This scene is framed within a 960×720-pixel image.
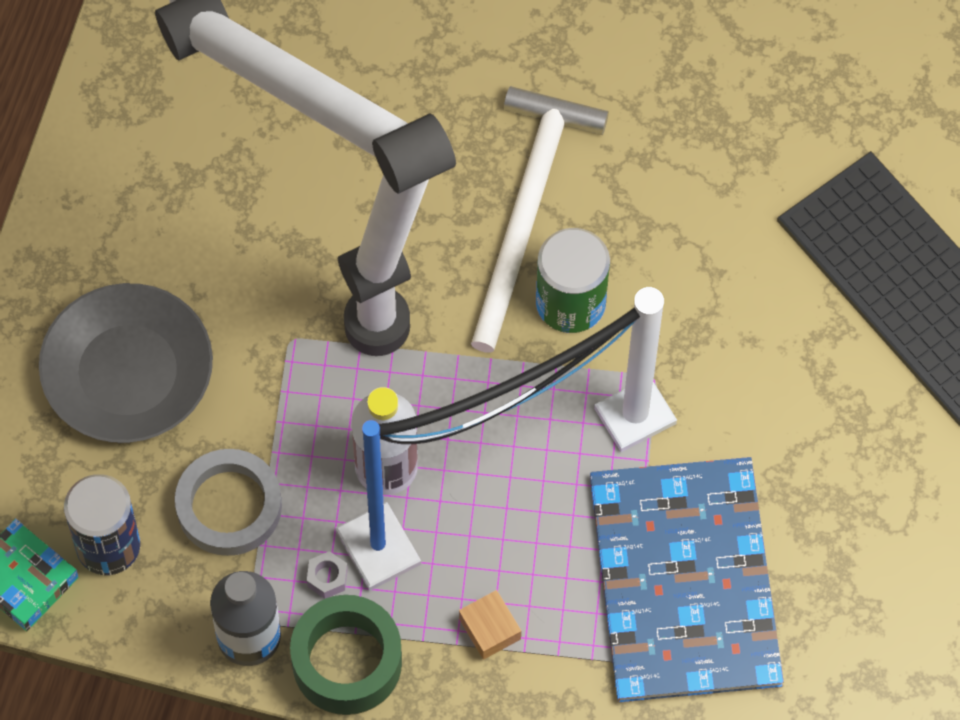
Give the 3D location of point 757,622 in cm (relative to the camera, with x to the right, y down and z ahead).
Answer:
(28.0, 26.5, 349.0)

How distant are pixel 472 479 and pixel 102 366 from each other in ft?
1.333

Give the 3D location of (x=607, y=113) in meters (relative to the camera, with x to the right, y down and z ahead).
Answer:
(0.137, -0.264, 3.711)

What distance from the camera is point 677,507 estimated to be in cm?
353.9

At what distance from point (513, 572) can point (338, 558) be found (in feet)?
0.587

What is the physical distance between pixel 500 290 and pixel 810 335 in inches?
12.96

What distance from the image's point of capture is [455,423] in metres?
3.591

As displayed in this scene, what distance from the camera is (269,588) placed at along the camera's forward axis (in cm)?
340.4

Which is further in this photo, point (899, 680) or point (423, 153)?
point (899, 680)

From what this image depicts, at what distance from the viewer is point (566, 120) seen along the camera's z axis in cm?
371.3

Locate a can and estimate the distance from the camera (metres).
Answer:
(102, 524), 3.417 metres

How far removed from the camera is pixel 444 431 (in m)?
3.343

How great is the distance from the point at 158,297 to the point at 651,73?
0.593 metres

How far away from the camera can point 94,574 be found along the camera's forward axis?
352.6cm

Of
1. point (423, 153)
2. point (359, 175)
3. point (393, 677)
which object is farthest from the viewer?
point (359, 175)

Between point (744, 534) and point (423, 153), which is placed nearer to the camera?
point (423, 153)

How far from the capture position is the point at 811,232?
3665 mm

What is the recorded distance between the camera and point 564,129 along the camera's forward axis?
373.1 centimetres
